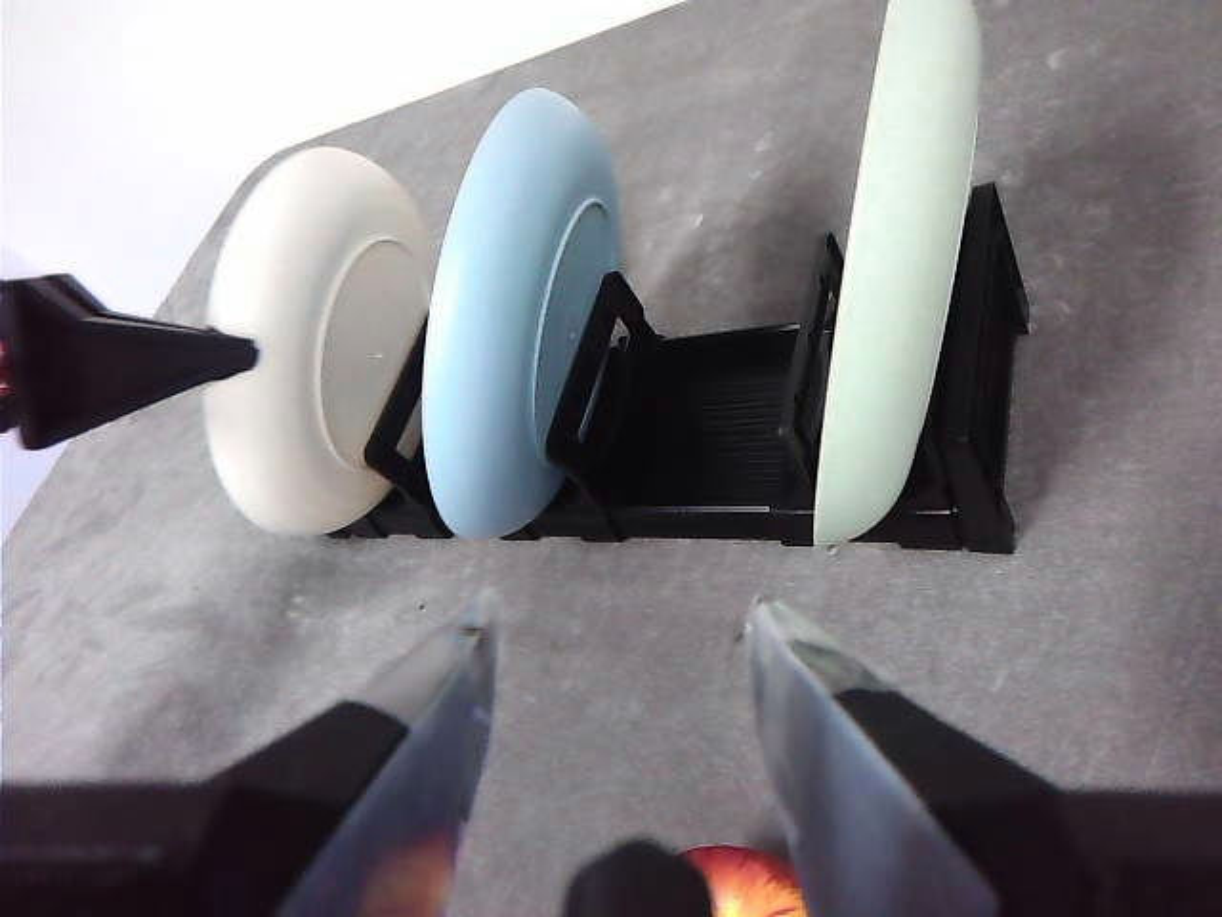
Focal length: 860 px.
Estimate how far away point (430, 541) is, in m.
0.504
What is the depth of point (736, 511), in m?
0.379
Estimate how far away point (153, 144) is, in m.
0.938
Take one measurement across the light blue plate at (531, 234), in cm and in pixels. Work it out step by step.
Actual span ≈ 18.3 cm
Edge pixels: (457, 534), (571, 104)
Span in pixels = √((571 − 457)² + (534 − 104)²) = 445 px
